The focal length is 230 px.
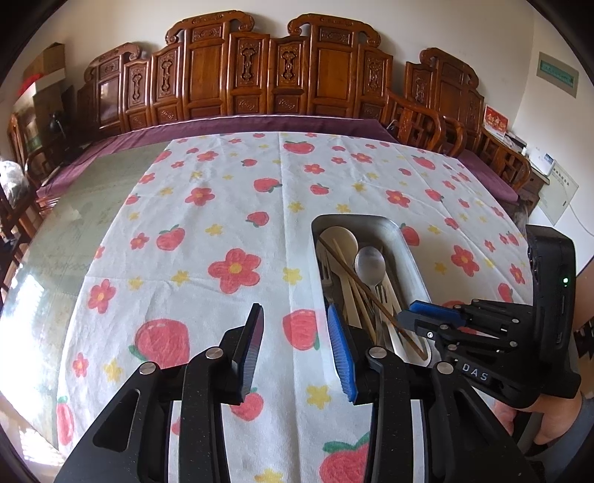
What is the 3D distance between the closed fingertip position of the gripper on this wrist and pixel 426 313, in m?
0.136

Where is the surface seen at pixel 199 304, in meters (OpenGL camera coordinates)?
(-0.115, -0.061, -0.251)

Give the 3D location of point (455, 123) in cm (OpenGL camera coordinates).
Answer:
(67.2, 54.6, -67.7)

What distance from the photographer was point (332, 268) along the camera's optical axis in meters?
0.283

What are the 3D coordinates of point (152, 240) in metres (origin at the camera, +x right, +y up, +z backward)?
(-0.228, 0.020, -0.309)

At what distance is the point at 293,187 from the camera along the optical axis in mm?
411

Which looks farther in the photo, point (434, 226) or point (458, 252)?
point (434, 226)

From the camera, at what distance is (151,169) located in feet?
1.476

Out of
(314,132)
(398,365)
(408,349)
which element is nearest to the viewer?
(398,365)

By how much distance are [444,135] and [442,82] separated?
774 mm

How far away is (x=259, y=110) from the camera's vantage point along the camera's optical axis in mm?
1061

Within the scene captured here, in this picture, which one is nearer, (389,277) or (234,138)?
(389,277)

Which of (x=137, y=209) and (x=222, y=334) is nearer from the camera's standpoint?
(x=222, y=334)

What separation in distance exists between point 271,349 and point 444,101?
65.04 inches

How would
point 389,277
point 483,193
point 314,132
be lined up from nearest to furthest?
1. point 389,277
2. point 483,193
3. point 314,132

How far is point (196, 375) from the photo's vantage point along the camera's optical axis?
6.5 cm

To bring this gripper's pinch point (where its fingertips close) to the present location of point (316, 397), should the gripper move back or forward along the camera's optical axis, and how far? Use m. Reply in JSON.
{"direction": "forward", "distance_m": 0.064}

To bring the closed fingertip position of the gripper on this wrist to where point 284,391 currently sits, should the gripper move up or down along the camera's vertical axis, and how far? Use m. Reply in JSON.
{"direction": "down", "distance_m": 0.103}

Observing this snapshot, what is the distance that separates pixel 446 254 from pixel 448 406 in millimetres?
357

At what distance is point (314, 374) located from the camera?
8.30 inches

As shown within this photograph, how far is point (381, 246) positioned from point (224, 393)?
301 mm

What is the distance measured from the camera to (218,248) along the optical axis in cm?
30.8

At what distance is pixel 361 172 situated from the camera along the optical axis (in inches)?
18.64

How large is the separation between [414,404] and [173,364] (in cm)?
26.7

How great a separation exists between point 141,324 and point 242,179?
317 millimetres

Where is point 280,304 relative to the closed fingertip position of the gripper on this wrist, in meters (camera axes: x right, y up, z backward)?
(-0.019, -0.026, -0.130)

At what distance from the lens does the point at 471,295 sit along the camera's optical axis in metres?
0.282
